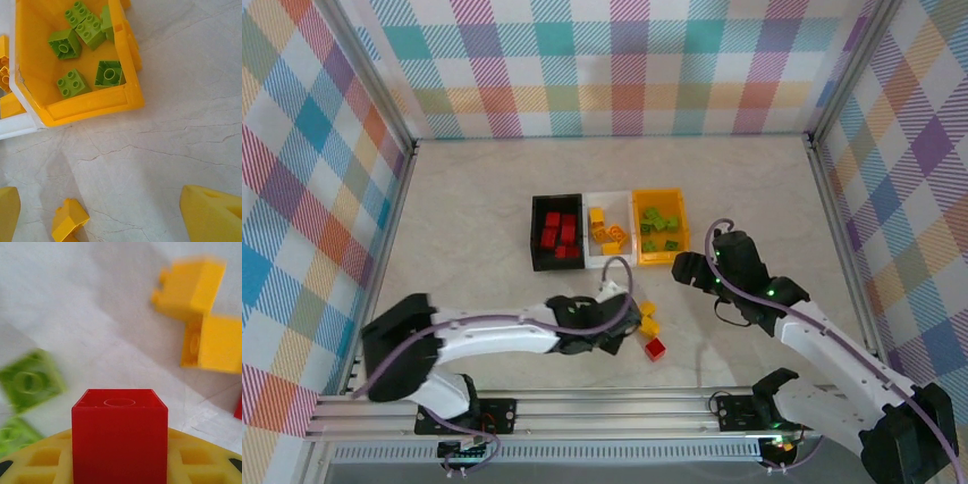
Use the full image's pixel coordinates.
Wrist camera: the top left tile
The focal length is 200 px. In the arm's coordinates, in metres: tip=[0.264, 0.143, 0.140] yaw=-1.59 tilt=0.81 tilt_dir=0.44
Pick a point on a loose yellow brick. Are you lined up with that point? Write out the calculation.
Loose yellow brick: pixel (69, 219)
Going straight down, the gripper lands at: (151, 182)
Error right in the picture ≈ -0.082 m
Error up in the picture ≈ -0.037 m
Picture right, in the arm's axes = (cos(yaw), sin(yaw)) = (cos(-1.59), sin(-1.59)) = (-0.019, -1.000)
Picture up, in the arm's axes = (-sin(yaw), cos(yaw)) = (1.000, -0.019)
Move = error right · picture right + error up · picture up = -0.082 · (-0.019, -1.000) + (-0.037) · (1.000, -0.019) = (-0.035, 0.083) m
Target = tip + move = (0.264, 0.143) + (-0.035, 0.083) = (0.229, 0.226) m
Length of the move = √((-0.035)² + 0.083²) = 0.090 m
Lined up (within 0.02 m)? 0.090 ≥ 0.02, so no
